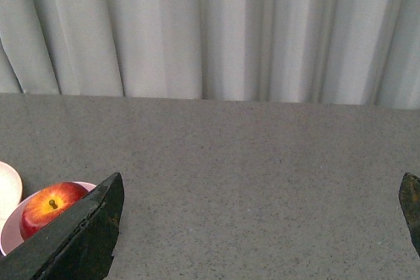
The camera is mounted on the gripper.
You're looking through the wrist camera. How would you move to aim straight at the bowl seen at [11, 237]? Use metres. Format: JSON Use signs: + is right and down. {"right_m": -0.263, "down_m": 0.260}
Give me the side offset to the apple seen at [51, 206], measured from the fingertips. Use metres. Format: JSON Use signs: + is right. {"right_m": -0.206}
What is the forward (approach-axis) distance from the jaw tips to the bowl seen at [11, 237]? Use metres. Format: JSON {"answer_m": 0.184}
